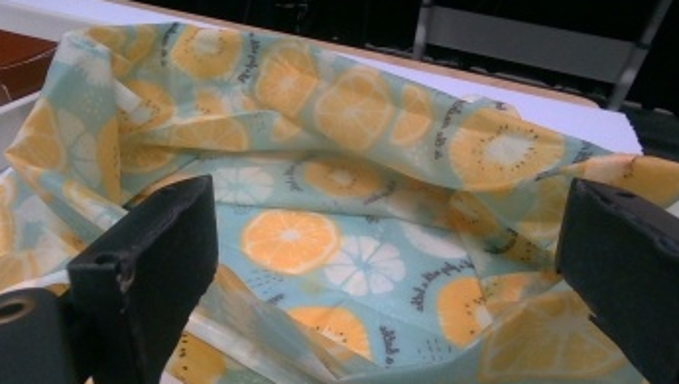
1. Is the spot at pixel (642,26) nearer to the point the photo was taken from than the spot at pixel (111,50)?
Nope.
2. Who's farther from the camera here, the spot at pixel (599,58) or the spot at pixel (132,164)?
spot at pixel (599,58)
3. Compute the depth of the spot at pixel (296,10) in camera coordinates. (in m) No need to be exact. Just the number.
1.89
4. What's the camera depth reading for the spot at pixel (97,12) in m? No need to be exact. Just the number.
0.51
